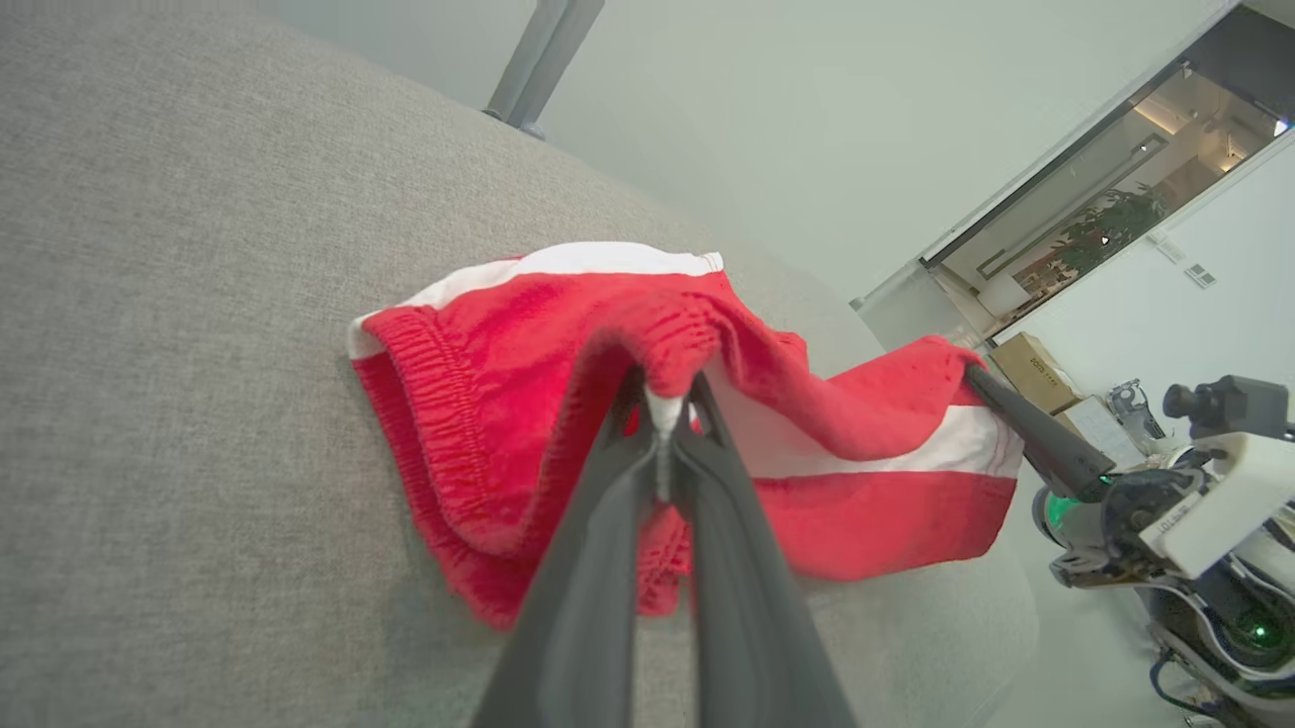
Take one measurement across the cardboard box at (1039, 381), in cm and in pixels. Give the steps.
Physical size ≈ 50.5 cm
Opposite edges: (1007, 340), (1062, 409)
Size in pixels = √((1062 − 1007)² + (409 − 340)²) = 88 px
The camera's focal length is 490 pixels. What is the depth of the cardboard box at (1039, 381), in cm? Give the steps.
Depth = focal length × physical size / size in pixels = 490 × 50.5 / 88 = 281.2 cm
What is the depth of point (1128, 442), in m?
2.473
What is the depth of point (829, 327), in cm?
50.2
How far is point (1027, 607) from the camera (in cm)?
46.1
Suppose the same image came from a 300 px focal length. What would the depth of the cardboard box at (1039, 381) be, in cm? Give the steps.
Depth = focal length × physical size / size in pixels = 300 × 50.5 / 88 = 172.2 cm
